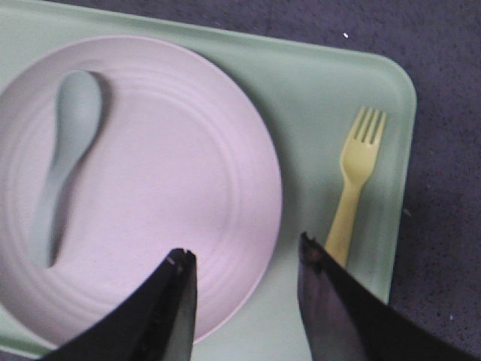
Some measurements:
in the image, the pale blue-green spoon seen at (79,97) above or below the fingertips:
Above
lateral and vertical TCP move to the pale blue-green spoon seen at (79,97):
Left 12.6 centimeters and up 2.4 centimeters
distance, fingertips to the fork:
19.1 centimeters
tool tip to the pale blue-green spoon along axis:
18.8 centimeters
